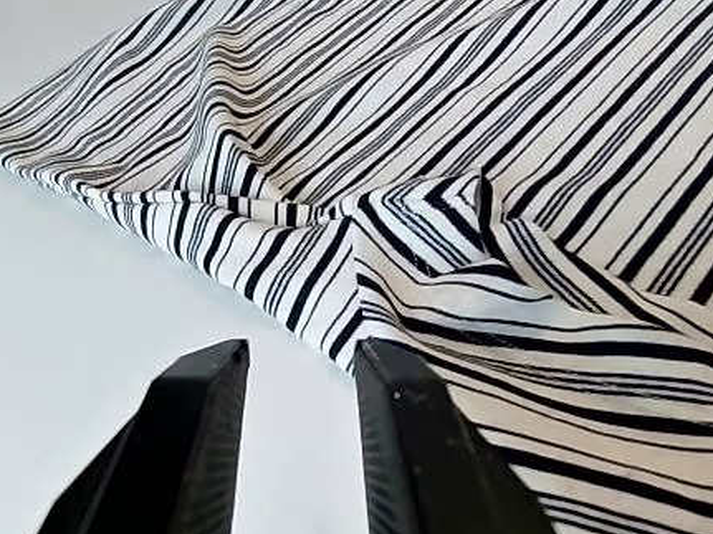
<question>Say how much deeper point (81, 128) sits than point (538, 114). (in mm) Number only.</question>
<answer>51</answer>
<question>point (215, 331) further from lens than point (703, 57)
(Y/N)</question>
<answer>N</answer>
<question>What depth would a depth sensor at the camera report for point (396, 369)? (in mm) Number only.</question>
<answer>77</answer>
